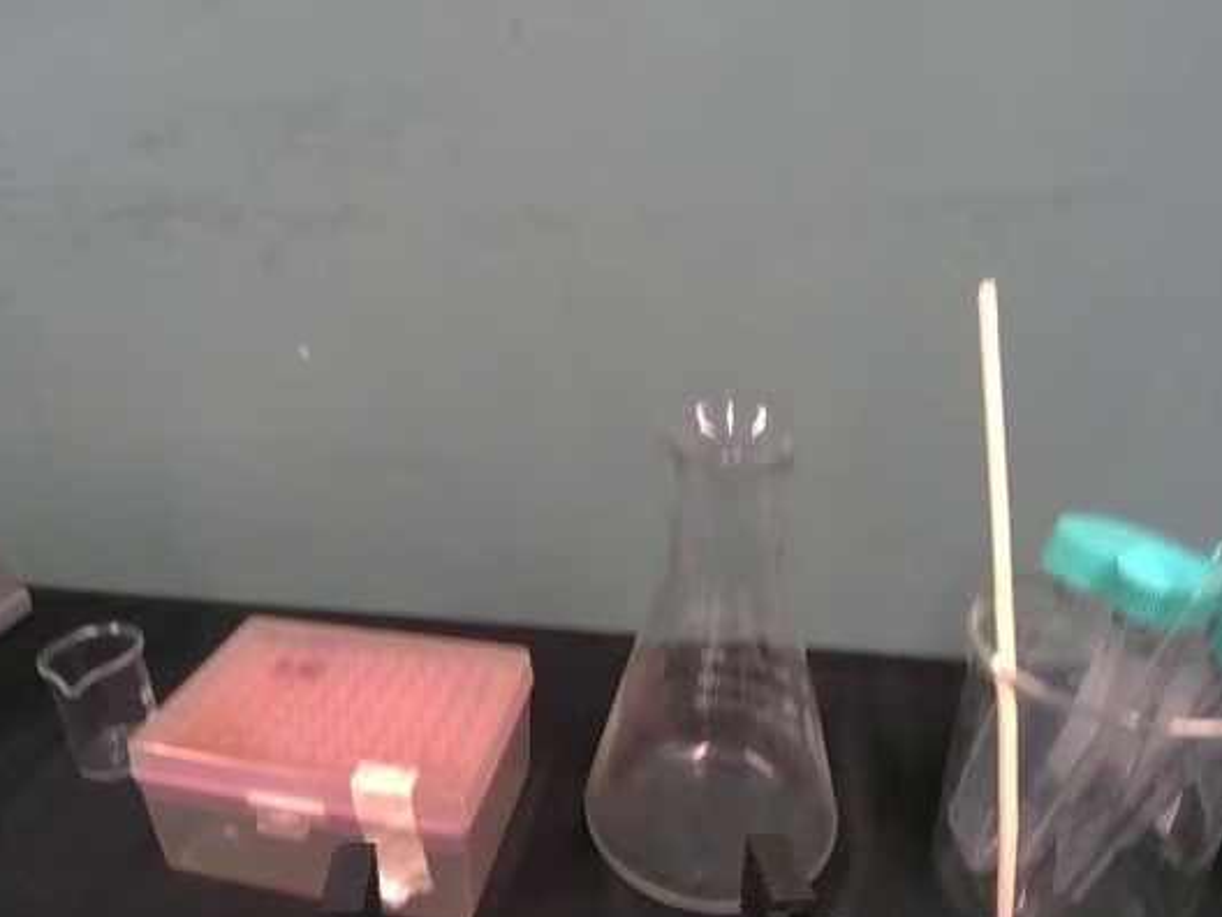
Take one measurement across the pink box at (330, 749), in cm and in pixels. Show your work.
Real span ~ 9.6 cm
Endpoints: (302, 894), (355, 627)
Span in the image = sqrt((355 - 302)**2 + (894 - 627)**2) = 272 px
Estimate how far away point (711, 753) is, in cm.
27.6
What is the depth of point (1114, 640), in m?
0.232
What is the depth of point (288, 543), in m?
0.777
